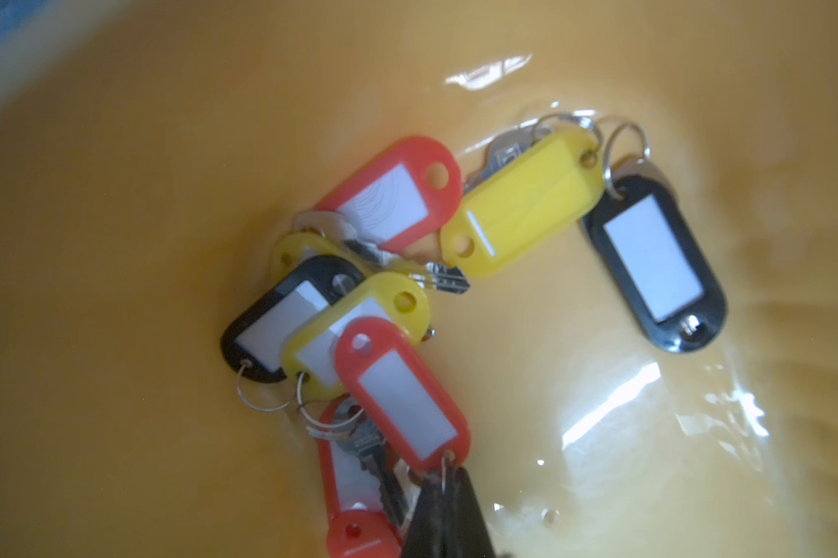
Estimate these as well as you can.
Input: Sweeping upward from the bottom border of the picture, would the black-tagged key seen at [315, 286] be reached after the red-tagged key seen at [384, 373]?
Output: yes
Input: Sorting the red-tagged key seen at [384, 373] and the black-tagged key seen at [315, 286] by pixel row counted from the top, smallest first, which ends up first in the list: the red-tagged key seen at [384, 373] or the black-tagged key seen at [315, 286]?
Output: the black-tagged key
